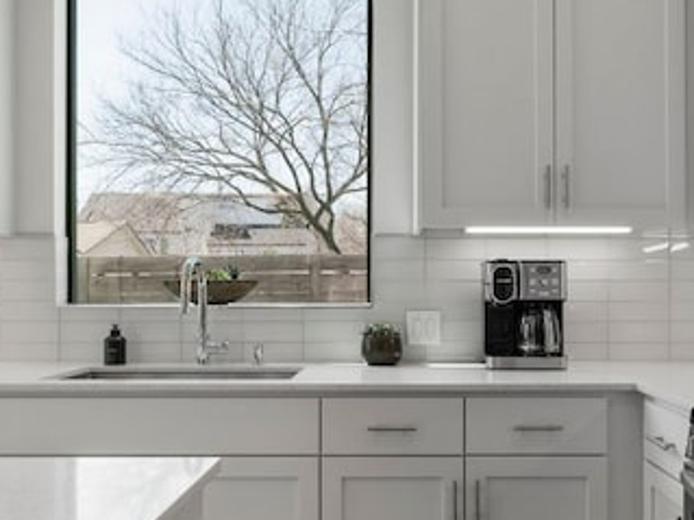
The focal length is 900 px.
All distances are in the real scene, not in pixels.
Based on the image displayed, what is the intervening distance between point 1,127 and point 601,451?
86.4 inches

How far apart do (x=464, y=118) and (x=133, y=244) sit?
4.31ft

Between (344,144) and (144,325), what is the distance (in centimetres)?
94

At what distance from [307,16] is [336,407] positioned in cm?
154

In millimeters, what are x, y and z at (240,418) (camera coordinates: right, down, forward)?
(-287, 435, 2474)

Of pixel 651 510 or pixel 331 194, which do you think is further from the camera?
pixel 331 194

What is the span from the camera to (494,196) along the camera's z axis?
2.72m

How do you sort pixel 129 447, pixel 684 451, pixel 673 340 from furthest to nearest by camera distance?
pixel 673 340 > pixel 129 447 > pixel 684 451

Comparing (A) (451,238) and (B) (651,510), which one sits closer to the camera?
(B) (651,510)

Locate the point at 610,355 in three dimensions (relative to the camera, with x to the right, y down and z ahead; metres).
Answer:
(0.90, 0.33, 3.00)

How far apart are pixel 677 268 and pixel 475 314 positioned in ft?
2.35

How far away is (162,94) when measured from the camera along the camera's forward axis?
3347 millimetres

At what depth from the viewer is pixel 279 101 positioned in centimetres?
330

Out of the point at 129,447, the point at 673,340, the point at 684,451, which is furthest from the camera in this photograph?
the point at 673,340

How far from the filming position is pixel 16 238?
3.22m

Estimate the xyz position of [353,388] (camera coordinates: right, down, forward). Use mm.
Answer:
(20, 349, 2431)

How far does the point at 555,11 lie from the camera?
2.72 m

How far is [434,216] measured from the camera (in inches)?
107

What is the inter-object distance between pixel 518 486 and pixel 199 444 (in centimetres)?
88

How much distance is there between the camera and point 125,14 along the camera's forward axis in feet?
11.1

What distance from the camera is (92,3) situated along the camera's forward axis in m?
3.38

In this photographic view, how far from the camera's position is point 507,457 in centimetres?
240

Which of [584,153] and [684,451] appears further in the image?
[584,153]
